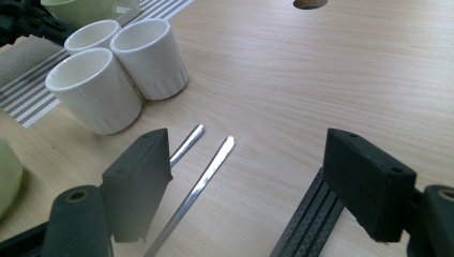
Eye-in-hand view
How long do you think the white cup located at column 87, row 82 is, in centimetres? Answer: ~8.6 centimetres
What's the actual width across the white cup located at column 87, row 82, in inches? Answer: ~2.3 inches
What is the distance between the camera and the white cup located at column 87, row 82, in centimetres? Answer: ~19.5 centimetres
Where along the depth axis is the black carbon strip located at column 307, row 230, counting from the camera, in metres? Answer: ~0.148 metres
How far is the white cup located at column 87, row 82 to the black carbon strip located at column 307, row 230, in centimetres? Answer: ~20.4 centimetres
